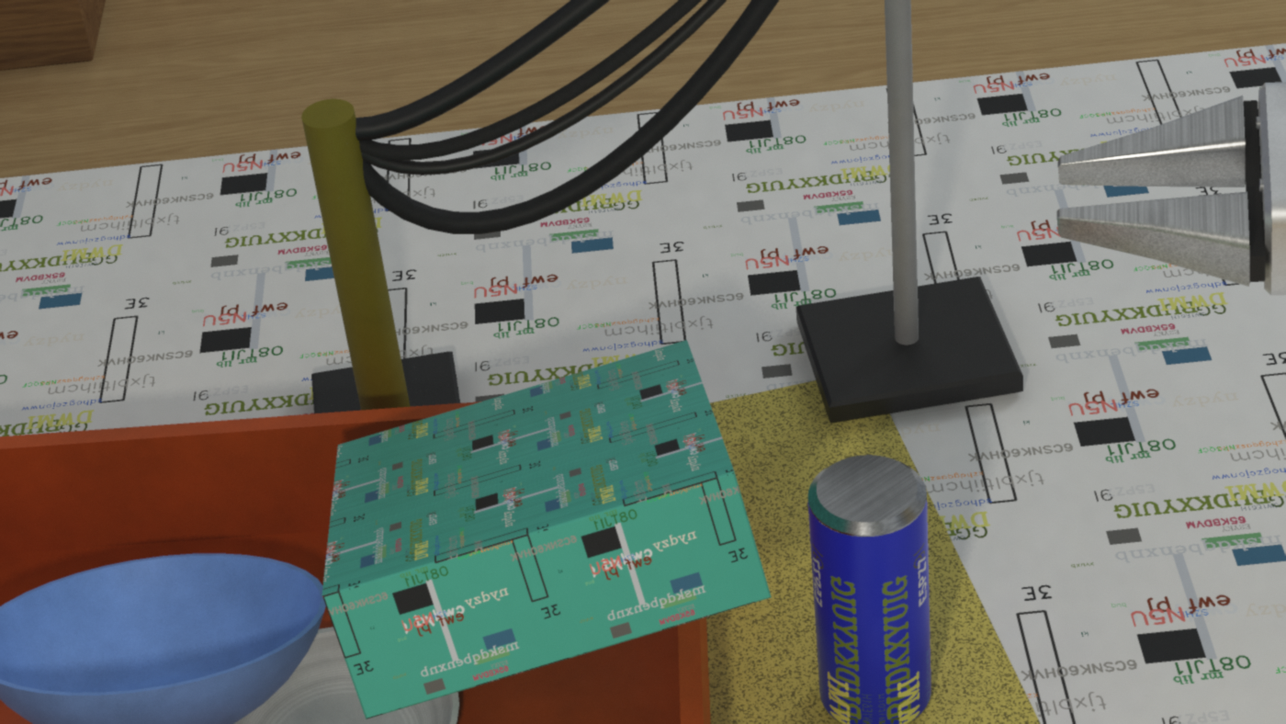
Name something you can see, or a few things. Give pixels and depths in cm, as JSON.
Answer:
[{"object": "bowl", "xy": [158, 640], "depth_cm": 124.0}]

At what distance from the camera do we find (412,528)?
3.566ft

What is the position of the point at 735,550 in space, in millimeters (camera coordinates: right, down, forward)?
(38, 79, 1051)

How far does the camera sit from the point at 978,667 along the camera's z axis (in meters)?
1.218

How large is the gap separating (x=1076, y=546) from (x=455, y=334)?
0.390 m

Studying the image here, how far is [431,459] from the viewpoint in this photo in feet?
3.832

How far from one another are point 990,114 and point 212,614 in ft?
2.029

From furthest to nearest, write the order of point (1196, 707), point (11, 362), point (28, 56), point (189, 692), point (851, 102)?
point (28, 56) → point (851, 102) → point (11, 362) → point (1196, 707) → point (189, 692)

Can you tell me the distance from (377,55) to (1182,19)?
1.018 metres

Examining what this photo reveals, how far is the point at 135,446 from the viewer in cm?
129.4

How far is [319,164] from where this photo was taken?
1259 millimetres

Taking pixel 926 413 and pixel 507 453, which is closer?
pixel 507 453

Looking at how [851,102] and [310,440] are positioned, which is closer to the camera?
[310,440]

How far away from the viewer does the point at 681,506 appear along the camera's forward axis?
1.043m

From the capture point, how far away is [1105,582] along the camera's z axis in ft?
4.123

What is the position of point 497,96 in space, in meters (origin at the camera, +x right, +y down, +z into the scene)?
(-0.181, -0.329, 3.138)

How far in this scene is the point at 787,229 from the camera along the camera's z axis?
4.960 ft

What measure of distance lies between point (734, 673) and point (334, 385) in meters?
0.313
